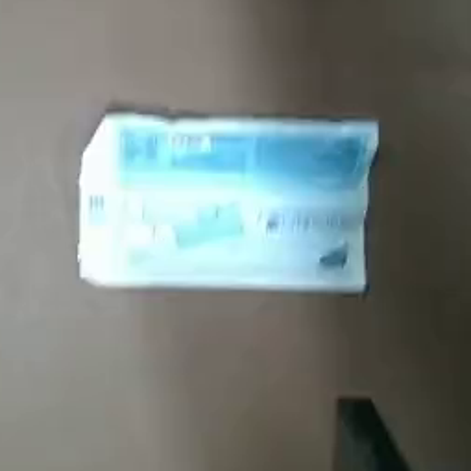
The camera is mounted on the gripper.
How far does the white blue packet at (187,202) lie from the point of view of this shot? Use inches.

About 23.3 inches.

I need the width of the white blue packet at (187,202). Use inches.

It's about 5.7 inches across.

